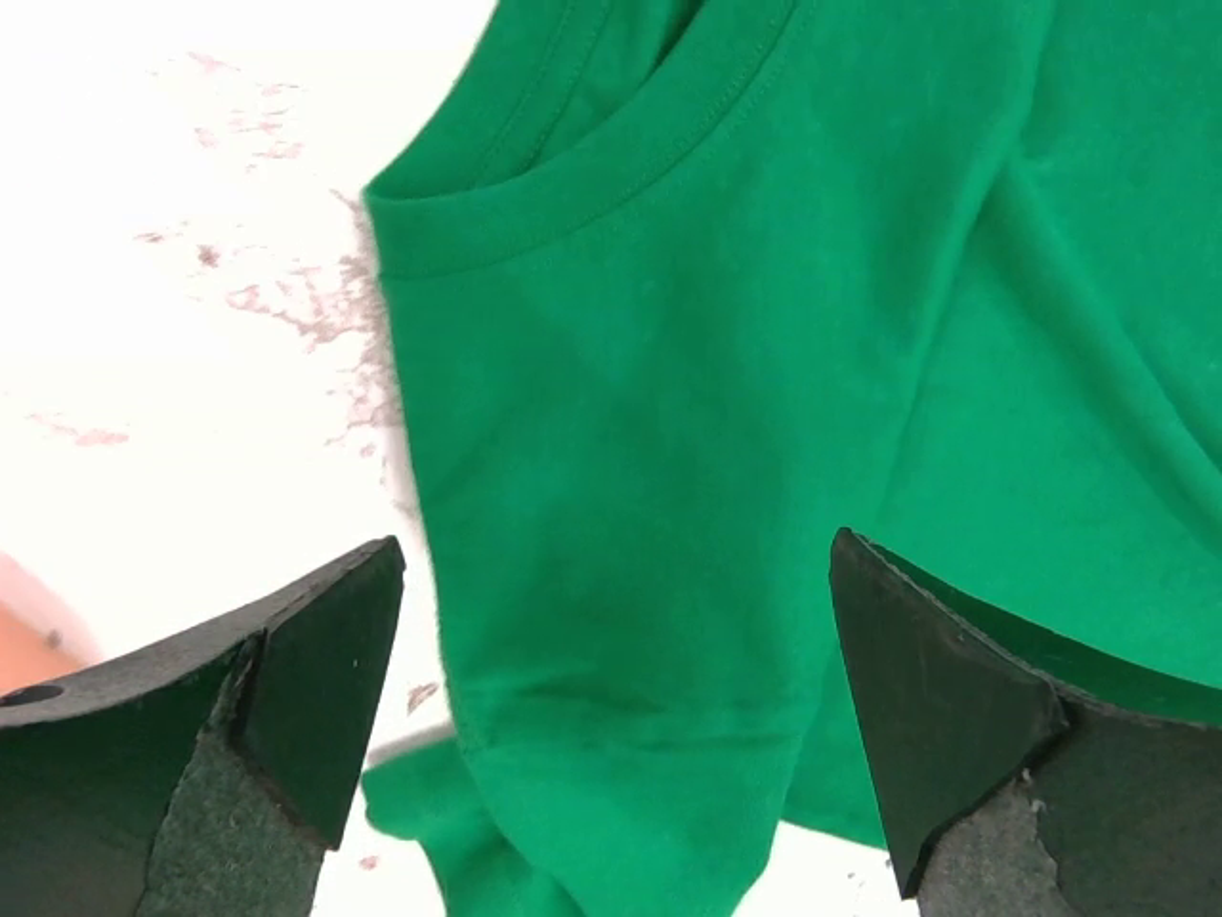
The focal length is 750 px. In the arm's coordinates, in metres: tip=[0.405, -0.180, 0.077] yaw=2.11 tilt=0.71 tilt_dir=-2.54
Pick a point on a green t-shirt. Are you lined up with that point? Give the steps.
Green t-shirt: pixel (753, 277)
Spot straight below the gripper: (627, 495)
Gap right in the image: about 0.033 m
Gap up in the image: about 0.057 m
Image right, in the arm's axes = (cos(yaw), sin(yaw)) = (cos(2.11), sin(2.11)) = (-0.513, 0.858)
Image up, in the arm's axes = (-sin(yaw), cos(yaw)) = (-0.858, -0.513)
Move = gap right * image right + gap up * image up = 0.033 * (-0.513, 0.858) + 0.057 * (-0.858, -0.513) = (-0.066, -0.001) m
New position = tip + move = (0.405, -0.180) + (-0.066, -0.001) = (0.339, -0.181) m
Length of the move = sqrt((-0.066)^2 + (-0.001)^2) = 0.066 m
Lined up (within 0.02 m)? 0.066 >= 0.02, so no
